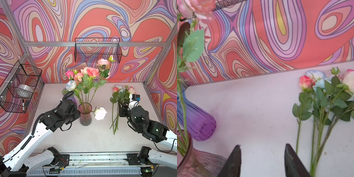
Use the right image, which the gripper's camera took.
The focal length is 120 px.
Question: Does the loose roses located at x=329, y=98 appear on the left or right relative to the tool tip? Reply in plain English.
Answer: For the loose roses located at x=329, y=98, it's right.

